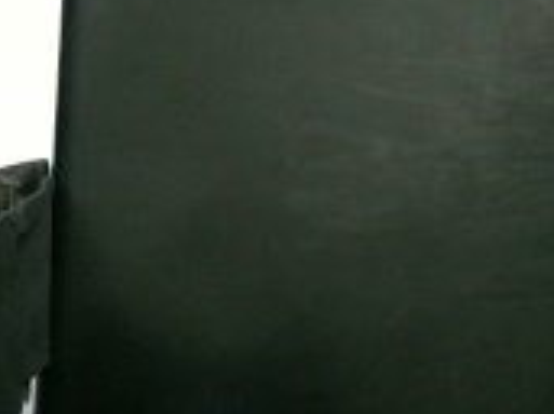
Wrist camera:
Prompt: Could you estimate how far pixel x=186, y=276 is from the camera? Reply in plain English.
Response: It's about 97 mm away.

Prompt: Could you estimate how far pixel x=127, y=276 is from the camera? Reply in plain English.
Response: It's about 97 mm away.

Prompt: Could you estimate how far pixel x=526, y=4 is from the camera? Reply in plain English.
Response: It's about 101 mm away.

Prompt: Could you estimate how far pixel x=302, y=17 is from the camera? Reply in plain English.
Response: It's about 103 mm away.

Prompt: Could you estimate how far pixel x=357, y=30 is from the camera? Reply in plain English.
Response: It's about 102 mm away.

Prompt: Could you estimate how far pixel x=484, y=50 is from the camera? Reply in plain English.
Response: It's about 100 mm away.

